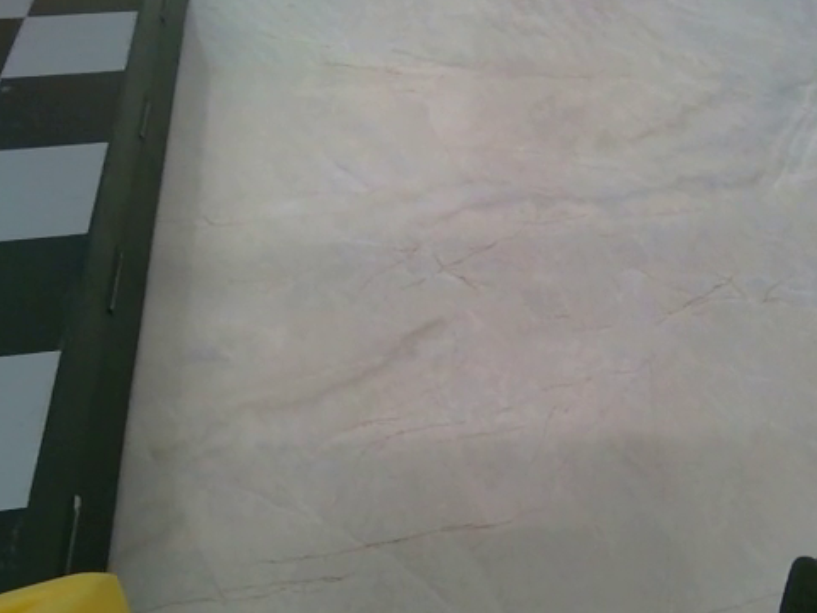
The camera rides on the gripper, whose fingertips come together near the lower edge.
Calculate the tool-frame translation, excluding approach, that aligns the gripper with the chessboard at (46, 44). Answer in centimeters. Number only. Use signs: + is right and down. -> -14.4, -6.7
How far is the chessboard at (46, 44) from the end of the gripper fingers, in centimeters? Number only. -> 24.5
